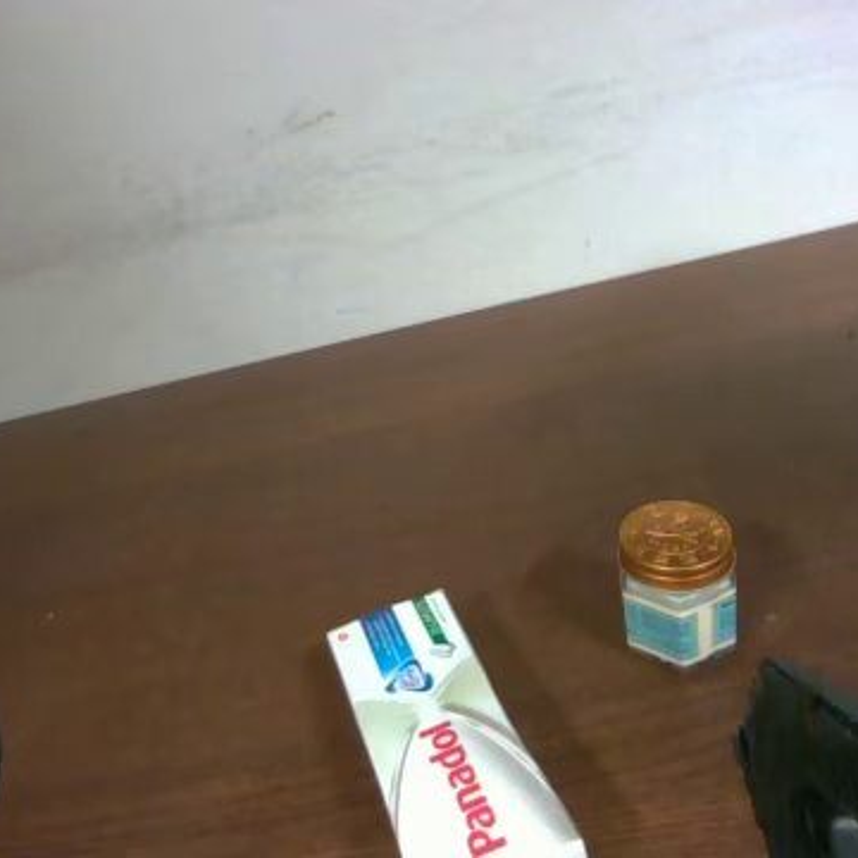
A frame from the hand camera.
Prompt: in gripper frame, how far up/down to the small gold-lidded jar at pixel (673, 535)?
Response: down 8.3 centimeters

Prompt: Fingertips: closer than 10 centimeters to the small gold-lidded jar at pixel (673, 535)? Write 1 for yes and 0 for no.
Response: 0

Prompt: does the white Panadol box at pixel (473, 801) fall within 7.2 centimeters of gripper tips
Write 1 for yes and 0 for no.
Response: 0

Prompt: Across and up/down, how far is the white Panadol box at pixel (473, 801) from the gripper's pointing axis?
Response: right 3.0 centimeters / down 13.1 centimeters

